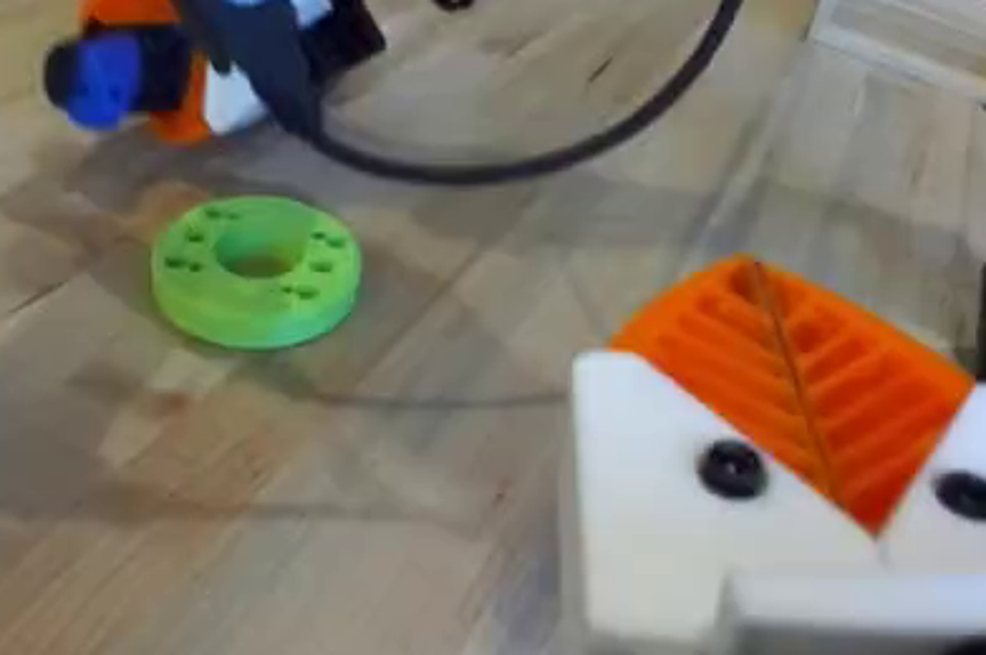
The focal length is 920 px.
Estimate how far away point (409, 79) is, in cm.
61.4
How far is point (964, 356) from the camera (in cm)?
47.9
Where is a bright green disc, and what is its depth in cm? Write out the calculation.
Pixel: (255, 258)
Edge pixels: (152, 273), (359, 273)
Apparent size = 359 - 152 = 207 px
Actual size: about 8.7 cm
Depth = focal length * actual size / apparent size = 920 * 8.7 / 207 = 38.7 cm
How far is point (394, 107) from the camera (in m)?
0.579
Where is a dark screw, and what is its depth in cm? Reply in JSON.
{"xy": [730, 464], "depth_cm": 11.4}
